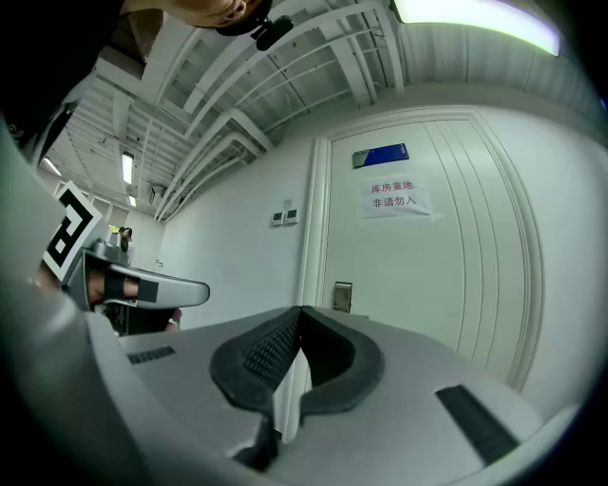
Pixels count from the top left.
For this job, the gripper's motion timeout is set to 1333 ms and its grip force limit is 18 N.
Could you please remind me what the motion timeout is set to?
The motion timeout is set to 1333 ms.

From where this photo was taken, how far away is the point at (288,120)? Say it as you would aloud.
Forty-five inches

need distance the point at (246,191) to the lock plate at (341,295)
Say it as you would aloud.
Forty-four inches

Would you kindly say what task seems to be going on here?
A gripper appears to be facing a closed door, possibly to open it, though the photo doesn't confirm this.

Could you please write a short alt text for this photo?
A fisheye view past a gripper's jaws towards a closed, pale door in a white-walled interior.

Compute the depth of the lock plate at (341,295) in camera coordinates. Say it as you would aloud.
Twenty-two inches

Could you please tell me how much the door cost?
Sorry, the photo can't tell me that.

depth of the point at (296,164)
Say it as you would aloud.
Thirty-seven inches

